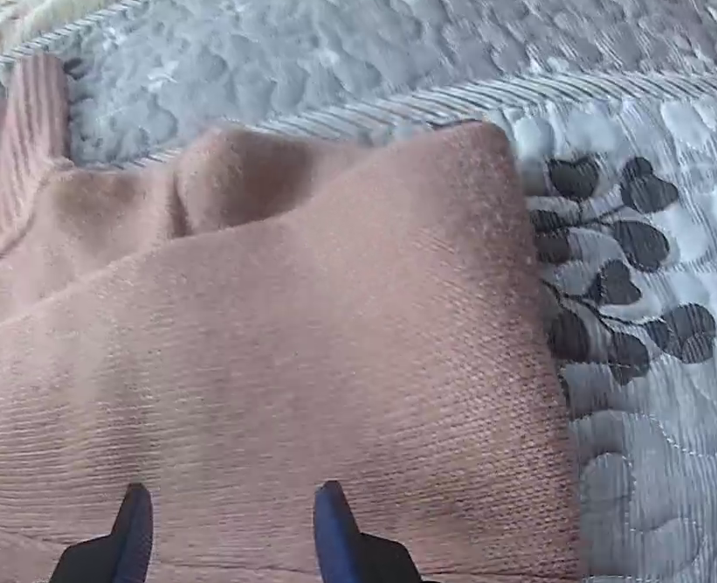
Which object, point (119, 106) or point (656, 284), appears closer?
point (656, 284)

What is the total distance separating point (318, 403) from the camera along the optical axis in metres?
0.15

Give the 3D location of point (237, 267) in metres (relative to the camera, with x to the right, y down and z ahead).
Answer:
(-0.042, -0.008, 0.184)

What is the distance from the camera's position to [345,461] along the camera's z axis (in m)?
0.14

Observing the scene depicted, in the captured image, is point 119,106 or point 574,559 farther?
point 119,106

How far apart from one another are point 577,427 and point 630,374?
0.02m

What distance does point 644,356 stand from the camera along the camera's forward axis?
0.501ft

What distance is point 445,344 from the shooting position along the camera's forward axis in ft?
0.46

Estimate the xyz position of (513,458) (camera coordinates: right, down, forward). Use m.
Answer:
(0.040, 0.039, 0.125)

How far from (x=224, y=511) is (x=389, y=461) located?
0.179 ft

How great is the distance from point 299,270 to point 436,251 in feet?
0.16

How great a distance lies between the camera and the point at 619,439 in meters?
0.14

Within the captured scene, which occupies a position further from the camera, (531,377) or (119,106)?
(119,106)

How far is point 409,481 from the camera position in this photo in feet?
0.44

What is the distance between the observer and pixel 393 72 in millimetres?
226

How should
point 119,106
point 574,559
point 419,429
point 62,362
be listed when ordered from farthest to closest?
point 119,106, point 62,362, point 419,429, point 574,559

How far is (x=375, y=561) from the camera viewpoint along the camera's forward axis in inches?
3.43

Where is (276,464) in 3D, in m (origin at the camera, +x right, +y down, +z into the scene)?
(-0.024, 0.052, 0.154)

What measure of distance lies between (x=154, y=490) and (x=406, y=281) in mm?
103

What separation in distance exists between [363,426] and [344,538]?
0.05 m

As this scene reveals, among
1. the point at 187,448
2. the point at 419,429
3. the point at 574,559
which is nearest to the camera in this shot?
the point at 574,559

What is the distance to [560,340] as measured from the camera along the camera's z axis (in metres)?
0.16

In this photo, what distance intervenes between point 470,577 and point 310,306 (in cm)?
9.4
